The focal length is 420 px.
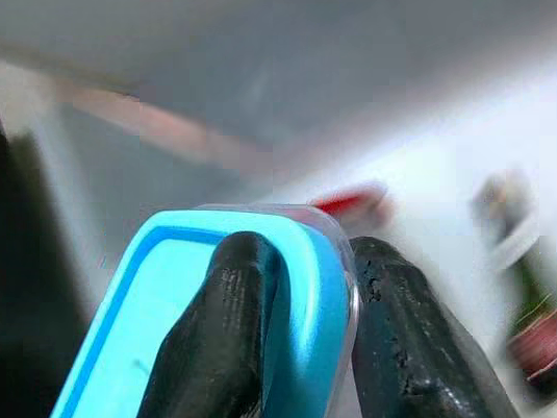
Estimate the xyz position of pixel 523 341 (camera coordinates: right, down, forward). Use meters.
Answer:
(0.205, 0.111, 0.353)

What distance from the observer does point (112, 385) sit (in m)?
0.162

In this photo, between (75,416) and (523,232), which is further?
(523,232)

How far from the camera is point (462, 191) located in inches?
17.27

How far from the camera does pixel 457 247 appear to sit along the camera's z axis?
0.438 m

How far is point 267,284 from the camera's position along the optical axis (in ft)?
0.267

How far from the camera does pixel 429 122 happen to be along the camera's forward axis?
459mm

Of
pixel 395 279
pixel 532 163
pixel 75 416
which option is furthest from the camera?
pixel 532 163

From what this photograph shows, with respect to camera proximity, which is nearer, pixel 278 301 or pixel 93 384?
pixel 278 301

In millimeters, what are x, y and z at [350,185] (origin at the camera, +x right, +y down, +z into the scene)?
(84, -28, 497)

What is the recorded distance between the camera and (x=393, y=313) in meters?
0.068

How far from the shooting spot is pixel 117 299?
0.183m

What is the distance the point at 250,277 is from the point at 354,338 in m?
0.024

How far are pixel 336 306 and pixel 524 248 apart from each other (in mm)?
406

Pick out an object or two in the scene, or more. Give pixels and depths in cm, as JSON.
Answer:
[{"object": "blue-lidded container", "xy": [304, 323], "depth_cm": 8.0}]

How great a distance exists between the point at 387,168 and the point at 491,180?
0.348 ft

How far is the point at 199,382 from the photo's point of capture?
57 mm
